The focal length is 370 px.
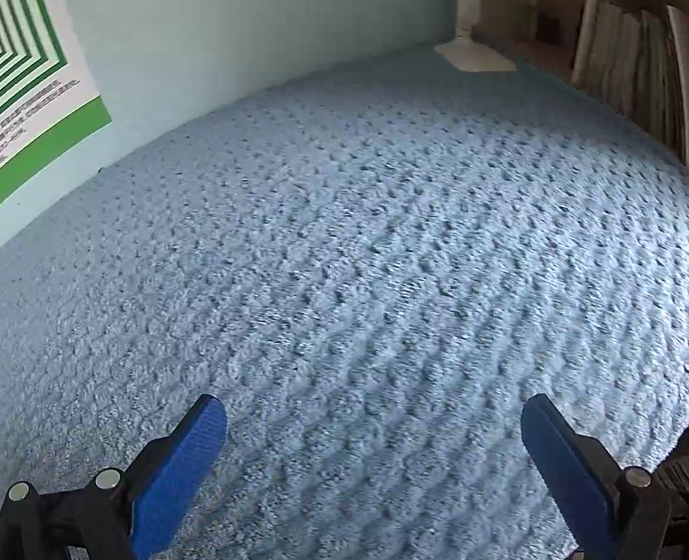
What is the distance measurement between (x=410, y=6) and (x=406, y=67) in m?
0.132

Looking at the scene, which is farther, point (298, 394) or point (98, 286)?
point (98, 286)

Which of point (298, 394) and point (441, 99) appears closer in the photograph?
point (298, 394)

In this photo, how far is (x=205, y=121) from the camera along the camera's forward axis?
57.2 centimetres

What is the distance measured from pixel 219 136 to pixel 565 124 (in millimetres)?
524

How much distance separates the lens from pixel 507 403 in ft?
0.783

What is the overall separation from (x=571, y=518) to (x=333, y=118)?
537 mm

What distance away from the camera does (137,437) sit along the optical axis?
0.264m

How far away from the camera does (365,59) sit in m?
0.612

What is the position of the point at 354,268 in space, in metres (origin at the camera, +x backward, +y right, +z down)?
(-0.334, 0.009, -0.010)

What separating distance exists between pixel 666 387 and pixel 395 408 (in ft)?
0.763

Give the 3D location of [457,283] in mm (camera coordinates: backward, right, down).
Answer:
(-307, 96, 2)

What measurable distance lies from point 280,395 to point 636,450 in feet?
0.922

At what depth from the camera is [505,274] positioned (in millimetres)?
304

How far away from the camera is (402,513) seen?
0.206m

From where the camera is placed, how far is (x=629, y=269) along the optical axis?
0.283m

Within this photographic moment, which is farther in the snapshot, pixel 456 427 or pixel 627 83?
pixel 627 83

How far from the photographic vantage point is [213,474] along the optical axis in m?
0.239

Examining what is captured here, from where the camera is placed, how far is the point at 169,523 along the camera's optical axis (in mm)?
70

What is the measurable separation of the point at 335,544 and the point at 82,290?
1.341ft

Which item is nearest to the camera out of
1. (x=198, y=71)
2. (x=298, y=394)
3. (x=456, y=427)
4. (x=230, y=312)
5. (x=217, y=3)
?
(x=456, y=427)

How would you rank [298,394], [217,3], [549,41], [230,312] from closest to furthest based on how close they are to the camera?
[298,394] < [230,312] < [217,3] < [549,41]

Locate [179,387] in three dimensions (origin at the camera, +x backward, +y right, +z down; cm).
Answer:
(-28.7, -14.3, 8.9)
